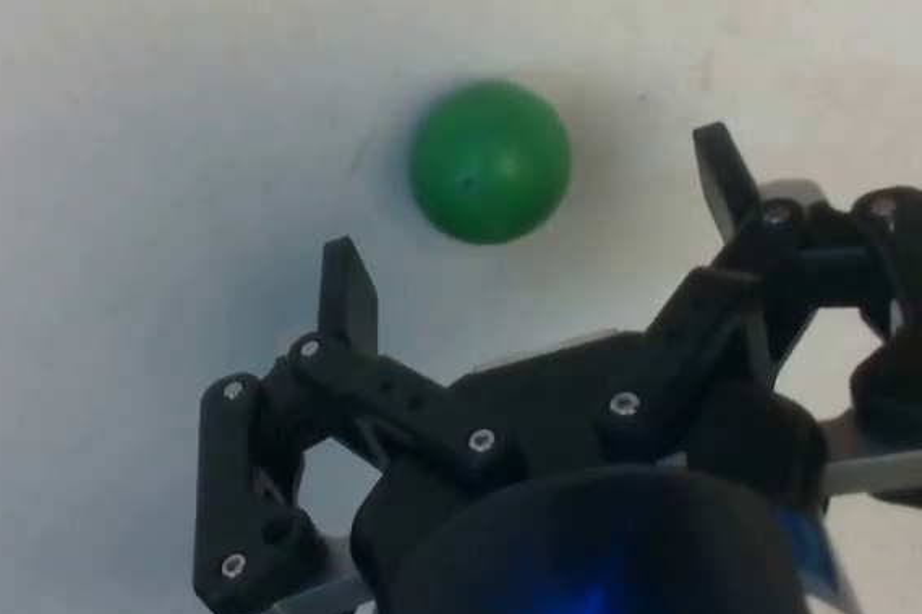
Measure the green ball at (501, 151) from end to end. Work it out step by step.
True size: about 4.3 cm
Endpoints: (432, 221), (549, 104)
Apparent size = sqrt((549 - 432)^2 + (221 - 104)^2) = 165 px
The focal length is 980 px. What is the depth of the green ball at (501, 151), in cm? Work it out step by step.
Distance from the camera = focal length * true size / apparent size = 980 * 4.3 / 165 = 25.5 cm
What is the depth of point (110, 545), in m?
0.406
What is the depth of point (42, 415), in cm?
35.6
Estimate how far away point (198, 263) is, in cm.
31.3
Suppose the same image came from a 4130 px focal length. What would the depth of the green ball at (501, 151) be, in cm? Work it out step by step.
Distance from the camera = focal length * true size / apparent size = 4130 * 4.3 / 165 = 107.6 cm
